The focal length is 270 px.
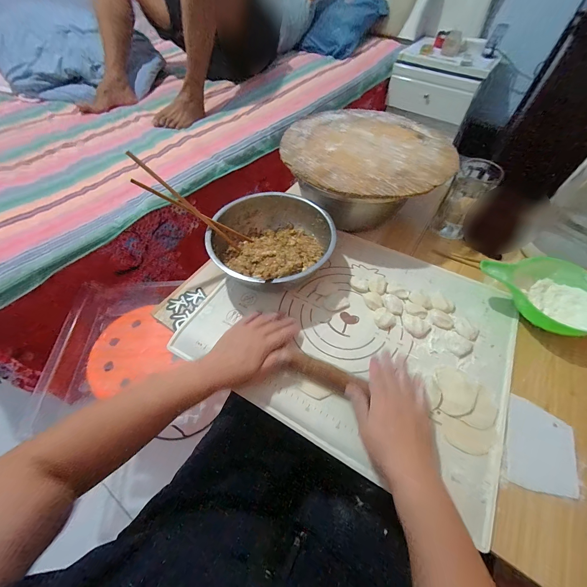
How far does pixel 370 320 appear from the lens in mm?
474

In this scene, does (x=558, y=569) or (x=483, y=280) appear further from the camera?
(x=483, y=280)

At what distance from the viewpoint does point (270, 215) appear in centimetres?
58.8

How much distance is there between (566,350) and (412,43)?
6.013ft

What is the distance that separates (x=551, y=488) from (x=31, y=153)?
140.2cm

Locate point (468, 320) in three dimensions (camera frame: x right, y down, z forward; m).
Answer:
(0.306, 0.047, 0.476)

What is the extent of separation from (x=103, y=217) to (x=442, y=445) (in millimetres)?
858

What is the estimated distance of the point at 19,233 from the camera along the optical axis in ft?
2.189

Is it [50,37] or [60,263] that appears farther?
[50,37]

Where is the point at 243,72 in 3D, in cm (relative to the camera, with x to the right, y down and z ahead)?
(-21.5, -94.4, 116.4)

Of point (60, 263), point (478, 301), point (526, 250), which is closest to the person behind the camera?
point (478, 301)

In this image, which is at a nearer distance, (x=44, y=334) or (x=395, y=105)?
(x=44, y=334)

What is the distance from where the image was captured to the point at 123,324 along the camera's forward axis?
722 mm

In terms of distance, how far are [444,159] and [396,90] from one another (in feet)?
4.219

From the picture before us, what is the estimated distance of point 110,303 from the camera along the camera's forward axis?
2.451 feet

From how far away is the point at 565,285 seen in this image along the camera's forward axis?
0.485 metres

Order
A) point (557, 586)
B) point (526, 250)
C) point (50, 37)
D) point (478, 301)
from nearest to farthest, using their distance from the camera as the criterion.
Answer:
point (557, 586) → point (478, 301) → point (526, 250) → point (50, 37)

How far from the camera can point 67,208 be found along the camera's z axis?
2.379 ft

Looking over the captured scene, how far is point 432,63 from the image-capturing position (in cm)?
141.1

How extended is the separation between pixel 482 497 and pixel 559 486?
4.15 inches

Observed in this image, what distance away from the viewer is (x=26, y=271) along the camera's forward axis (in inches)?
23.57

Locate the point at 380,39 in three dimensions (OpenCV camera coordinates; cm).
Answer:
(48.7, -141.8, 152.1)

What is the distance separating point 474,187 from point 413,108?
1278 mm
